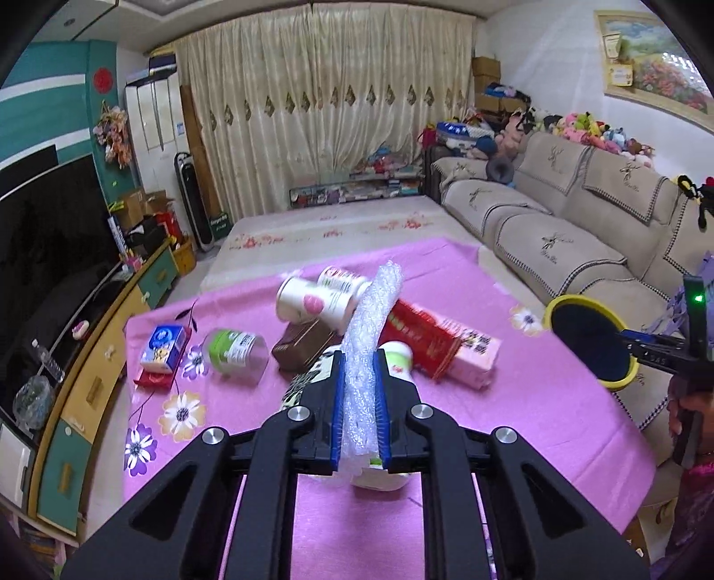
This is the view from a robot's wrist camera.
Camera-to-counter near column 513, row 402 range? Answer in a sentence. It's about 254 millimetres away.
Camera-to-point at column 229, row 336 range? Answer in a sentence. It's about 299 millimetres away.
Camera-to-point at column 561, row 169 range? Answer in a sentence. It's about 1359 millimetres away.
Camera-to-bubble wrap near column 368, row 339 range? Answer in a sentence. It's about 125 millimetres away.
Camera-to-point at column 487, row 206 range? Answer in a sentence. It's about 1513 millimetres away.
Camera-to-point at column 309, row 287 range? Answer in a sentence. It's about 341 millimetres away.
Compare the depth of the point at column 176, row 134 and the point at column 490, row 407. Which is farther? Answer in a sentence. The point at column 176, row 134 is the farther one.
